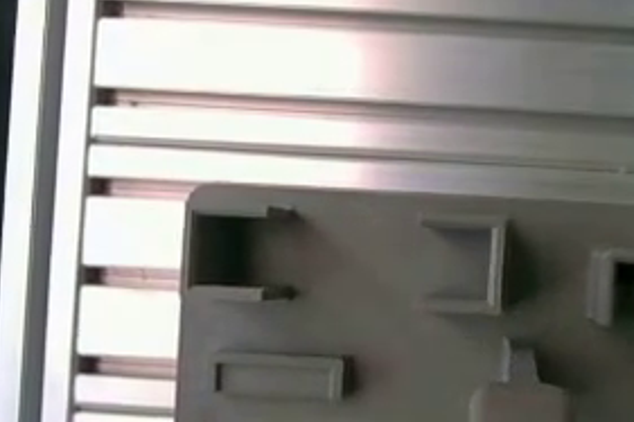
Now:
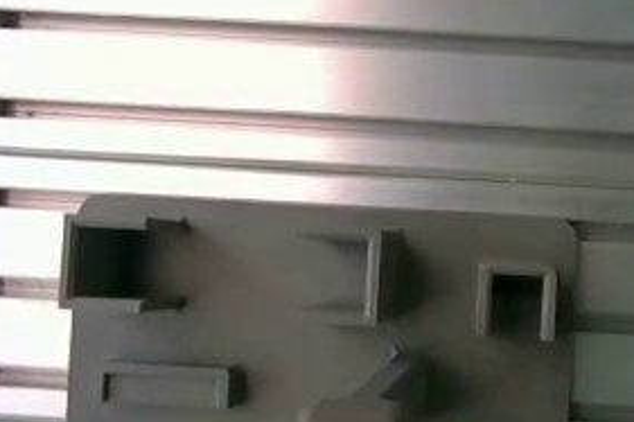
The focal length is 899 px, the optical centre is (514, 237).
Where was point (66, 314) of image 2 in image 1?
[176, 304]
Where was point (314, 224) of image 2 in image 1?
[435, 212]
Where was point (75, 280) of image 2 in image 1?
[195, 269]
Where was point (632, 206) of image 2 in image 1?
out of view
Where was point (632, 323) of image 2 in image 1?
out of view
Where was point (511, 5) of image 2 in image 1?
out of view
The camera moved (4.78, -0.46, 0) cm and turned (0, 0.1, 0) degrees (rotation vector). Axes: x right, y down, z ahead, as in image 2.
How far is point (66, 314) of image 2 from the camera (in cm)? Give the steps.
Match in image 1: (176, 304)
Lens distortion: small
Corrected for the turn = (176, 304) rotated by (0, -0.1, 0) degrees = (174, 304)
Parallax in x = 174 - 66 = 108 px
Pixels from centre = 174 - 514 = -340 px
Depth = (focal length · move right - pixels from centre · move ahead) / parallax = (899 · 4.78 - (-340) · 0) / 108 = (4297.22 - 0) / 108 = 4297.22 / 108 = 39.8 cm
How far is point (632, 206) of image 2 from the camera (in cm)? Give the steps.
Match in image 1: out of view, so can't triangulate
Estimated depth ≈ 39.5 cm
